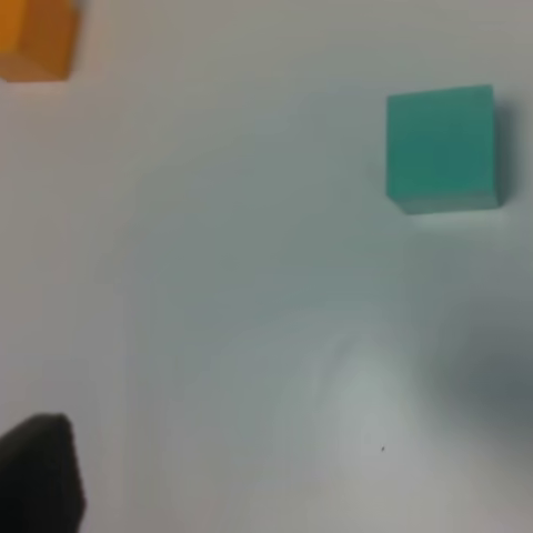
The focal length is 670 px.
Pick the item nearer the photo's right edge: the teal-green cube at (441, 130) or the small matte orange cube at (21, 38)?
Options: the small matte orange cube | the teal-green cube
the teal-green cube
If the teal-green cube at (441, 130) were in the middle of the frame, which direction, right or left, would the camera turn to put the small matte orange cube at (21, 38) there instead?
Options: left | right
left
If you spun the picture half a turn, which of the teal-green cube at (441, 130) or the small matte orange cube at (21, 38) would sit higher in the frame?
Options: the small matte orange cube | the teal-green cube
the teal-green cube
